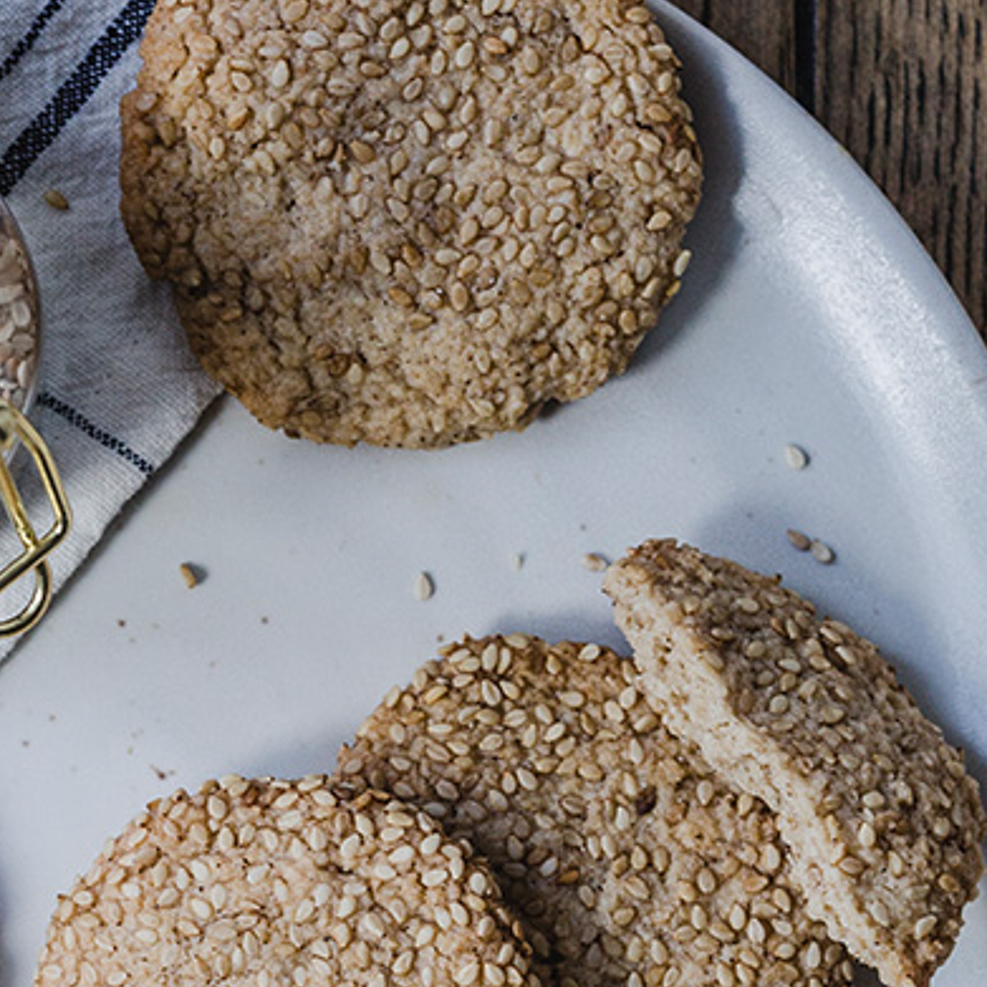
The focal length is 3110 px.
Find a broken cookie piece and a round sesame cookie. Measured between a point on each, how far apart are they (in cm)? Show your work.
Broken cookie piece: at (811, 750), depth ≈ 38.8 cm
Round sesame cookie: at (407, 157), depth ≈ 39.9 cm
Difference across the image ≈ 9.1 cm
Depth difference = 39.9 - 38.8 = 1.1 cm
Total distance = sqrt(difference across the image^2 + depth difference^2) = sqrt(9.1^2 + 1.1^2) = 9.2 cm
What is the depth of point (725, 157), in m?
0.413
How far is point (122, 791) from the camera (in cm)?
41.6
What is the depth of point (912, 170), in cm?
42.8
